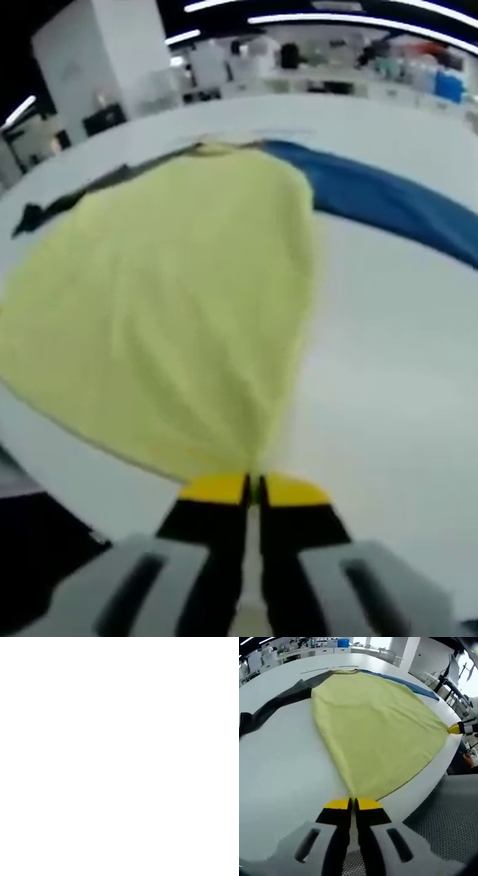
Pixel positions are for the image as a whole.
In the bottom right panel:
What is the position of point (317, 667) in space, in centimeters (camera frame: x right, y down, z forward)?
(-19.3, -44.2, 35.1)

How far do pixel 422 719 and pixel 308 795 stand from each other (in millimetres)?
303

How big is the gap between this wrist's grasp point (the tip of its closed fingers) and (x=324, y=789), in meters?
0.033

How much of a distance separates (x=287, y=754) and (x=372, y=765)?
0.132 metres

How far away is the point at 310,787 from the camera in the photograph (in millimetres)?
122

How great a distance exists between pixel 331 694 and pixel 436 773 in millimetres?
295

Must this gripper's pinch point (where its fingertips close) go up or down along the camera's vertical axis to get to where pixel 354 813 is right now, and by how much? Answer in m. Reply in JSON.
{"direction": "down", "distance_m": 0.020}

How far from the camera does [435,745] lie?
198 millimetres

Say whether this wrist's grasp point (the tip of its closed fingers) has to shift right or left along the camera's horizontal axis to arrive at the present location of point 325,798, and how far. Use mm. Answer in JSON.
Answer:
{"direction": "left", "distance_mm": 29}

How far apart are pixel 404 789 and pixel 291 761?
17.0cm

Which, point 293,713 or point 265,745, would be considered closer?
point 265,745

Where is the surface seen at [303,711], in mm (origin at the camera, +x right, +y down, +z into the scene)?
(-115, -95, 185)

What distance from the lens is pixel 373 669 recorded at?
0.411 metres

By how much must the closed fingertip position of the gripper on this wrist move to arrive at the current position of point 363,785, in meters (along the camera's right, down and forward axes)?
(0.017, -0.011, 0.009)

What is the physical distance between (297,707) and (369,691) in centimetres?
19.5

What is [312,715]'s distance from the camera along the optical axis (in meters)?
0.182

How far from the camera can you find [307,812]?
0.106 meters

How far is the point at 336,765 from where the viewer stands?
14.1cm

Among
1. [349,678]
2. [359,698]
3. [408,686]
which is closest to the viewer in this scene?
[359,698]

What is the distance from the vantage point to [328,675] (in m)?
0.290

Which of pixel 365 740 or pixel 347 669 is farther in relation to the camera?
pixel 347 669

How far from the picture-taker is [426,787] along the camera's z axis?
0.148 metres

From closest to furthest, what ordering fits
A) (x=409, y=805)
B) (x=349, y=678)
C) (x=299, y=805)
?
(x=299, y=805) < (x=409, y=805) < (x=349, y=678)

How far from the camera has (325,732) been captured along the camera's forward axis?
16.3cm

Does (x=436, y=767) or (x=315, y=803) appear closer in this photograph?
(x=315, y=803)

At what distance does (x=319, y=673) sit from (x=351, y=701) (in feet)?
0.906

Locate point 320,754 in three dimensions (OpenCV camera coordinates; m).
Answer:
(-0.055, -0.003, 0.146)
